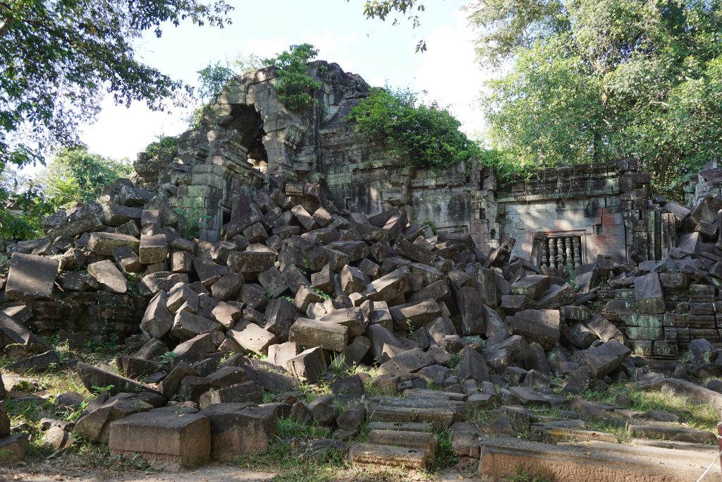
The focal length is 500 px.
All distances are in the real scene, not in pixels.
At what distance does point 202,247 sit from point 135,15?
542 cm

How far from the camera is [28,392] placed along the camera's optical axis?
478 centimetres

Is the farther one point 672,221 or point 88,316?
point 672,221

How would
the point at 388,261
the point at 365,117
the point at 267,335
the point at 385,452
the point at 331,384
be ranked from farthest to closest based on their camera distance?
the point at 365,117 > the point at 388,261 > the point at 267,335 > the point at 331,384 > the point at 385,452

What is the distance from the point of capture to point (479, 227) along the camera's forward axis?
1248 cm

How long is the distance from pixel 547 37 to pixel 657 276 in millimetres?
14094

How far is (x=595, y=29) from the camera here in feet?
58.0

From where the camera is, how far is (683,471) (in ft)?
10.5

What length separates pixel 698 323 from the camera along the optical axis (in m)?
8.05

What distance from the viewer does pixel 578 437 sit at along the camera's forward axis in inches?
157

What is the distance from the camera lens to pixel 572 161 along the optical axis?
53.9ft

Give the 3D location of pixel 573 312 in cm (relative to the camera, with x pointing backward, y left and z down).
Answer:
(-799, -337, 114)

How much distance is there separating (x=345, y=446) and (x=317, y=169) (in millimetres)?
10573

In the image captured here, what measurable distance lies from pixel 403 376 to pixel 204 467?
8.33 ft

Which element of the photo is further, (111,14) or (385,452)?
(111,14)

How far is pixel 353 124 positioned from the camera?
13.8 m

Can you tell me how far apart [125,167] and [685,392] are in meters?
23.4

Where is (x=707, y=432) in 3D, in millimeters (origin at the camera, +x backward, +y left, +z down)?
(-4105, -2819, 1560)

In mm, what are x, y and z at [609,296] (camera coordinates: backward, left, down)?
(-8844, -4355, 964)

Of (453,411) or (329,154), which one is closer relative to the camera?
(453,411)

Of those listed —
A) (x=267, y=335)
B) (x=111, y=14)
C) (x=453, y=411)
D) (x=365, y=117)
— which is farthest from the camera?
(x=365, y=117)

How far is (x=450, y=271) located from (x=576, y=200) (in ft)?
17.6

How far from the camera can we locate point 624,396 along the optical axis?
5348 millimetres
